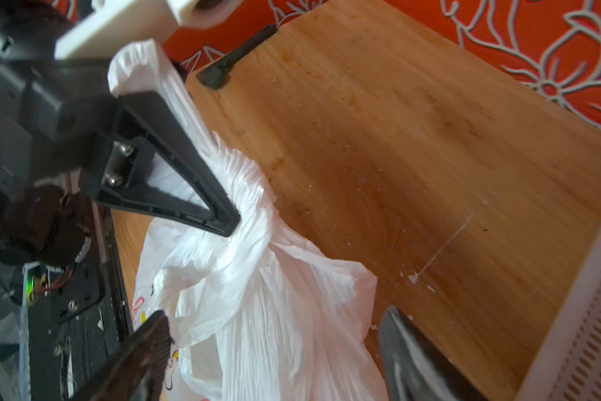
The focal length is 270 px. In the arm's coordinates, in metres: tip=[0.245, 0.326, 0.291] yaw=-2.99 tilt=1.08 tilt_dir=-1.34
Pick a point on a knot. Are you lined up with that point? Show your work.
Knot: at (252, 196)
Spot straight below the gripper: (311, 359)
Gap right in the image ≈ -0.016 m
Gap up in the image ≈ 0.056 m
Image right, in the arm's axes = (cos(yaw), sin(yaw)) = (cos(-2.99), sin(-2.99)) = (-0.989, -0.151)
Image up, in the arm's axes = (-sin(yaw), cos(yaw)) = (0.151, -0.989)
Move = gap right × image right + gap up × image up = -0.016 × (-0.989, -0.151) + 0.056 × (0.151, -0.989) = (0.024, -0.053) m
Target = tip + move = (0.245, 0.326) + (0.024, -0.053) = (0.269, 0.273) m
Distance to move = √(0.024² + (-0.053)²) = 0.058 m
Lined up (within 0.02 m)? 0.058 ≥ 0.02, so no
